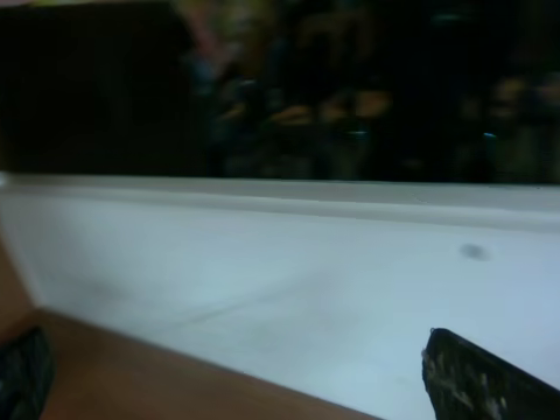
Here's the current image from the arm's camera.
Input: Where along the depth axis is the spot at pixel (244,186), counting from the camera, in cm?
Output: 58.5
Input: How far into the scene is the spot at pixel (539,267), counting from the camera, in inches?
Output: 16.9
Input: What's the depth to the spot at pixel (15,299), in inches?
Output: 37.7
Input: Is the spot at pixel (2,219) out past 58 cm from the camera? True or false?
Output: true
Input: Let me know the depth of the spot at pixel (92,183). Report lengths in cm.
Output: 71.0
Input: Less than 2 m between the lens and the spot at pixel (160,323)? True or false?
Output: true
